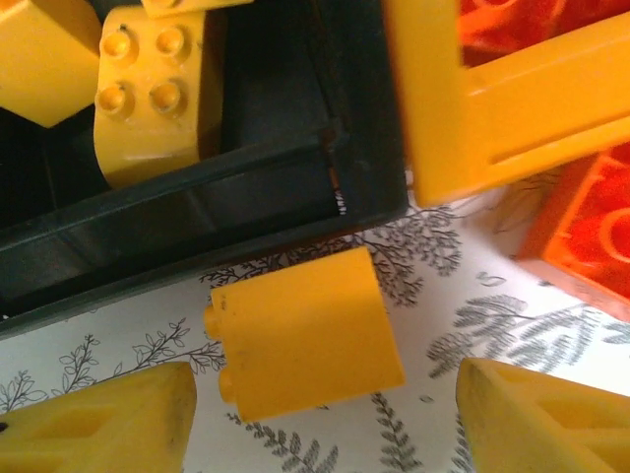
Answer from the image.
**Question:** Does the yellow brick @ [305, 330] stretch wider than 2 inches? (yes/no)
**Answer:** No

